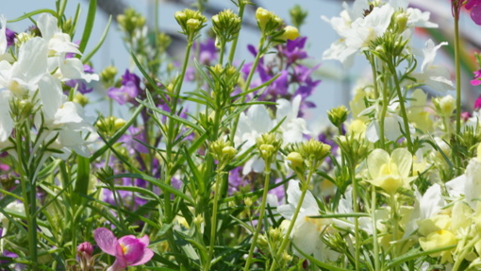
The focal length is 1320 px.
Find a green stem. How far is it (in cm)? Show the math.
Location: (458, 68)
Opposite edges: (456, 3), (460, 132)
Size in pixels = √((460 - 456)² + (132 - 3)²) = 129 px
True size ≈ 6.9 cm
Depth = focal length · true size / size in pixels = 1320 · 6.9 / 129 = 70.6 cm
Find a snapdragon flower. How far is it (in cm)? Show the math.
Location: (373, 23)
Opposite edges: (323, 54), (426, 12)
Size in pixels = √((426 - 323)² + (54 - 12)²) = 111 px
True size ≈ 6.4 cm
Depth = focal length · true size / size in pixels = 1320 · 6.4 / 111 = 76.1 cm
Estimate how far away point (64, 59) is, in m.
0.707
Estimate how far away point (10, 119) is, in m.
0.685
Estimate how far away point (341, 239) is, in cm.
68.7
